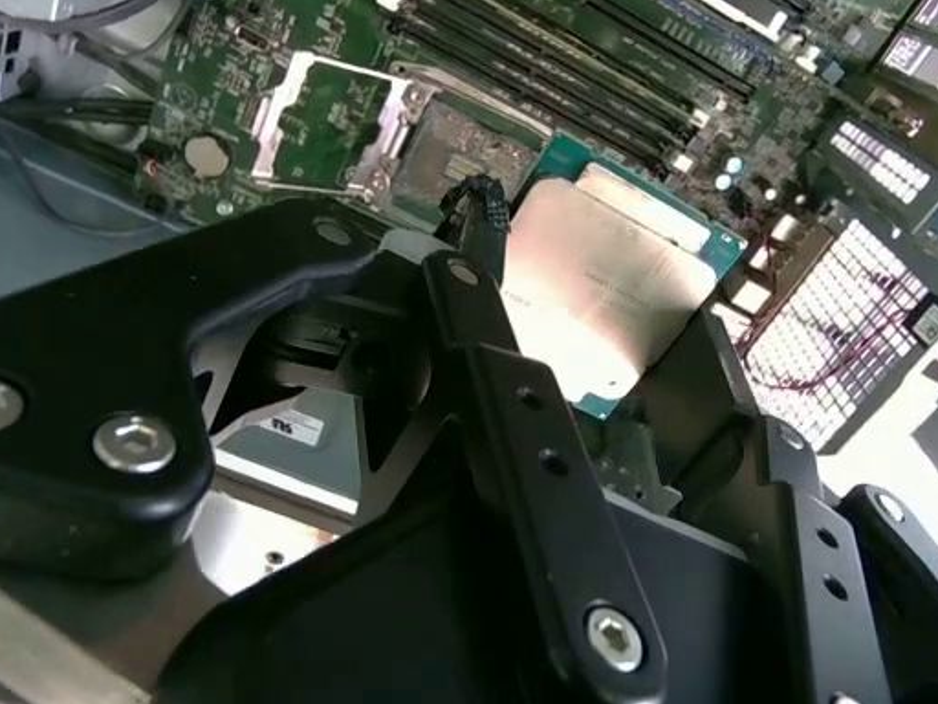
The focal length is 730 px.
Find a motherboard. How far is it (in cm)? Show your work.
Position in the image: (378, 52)
Endpoints: (165, 63), (871, 63)
Apparent span = 871 - 165 = 706 px
Actual span ~ 32.5 cm
Depth = focal length * actual span / apparent span = 730 * 32.5 / 706 = 33.6 cm
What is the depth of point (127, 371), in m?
0.071
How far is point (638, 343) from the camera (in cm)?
15.8
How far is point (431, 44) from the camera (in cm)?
32.4
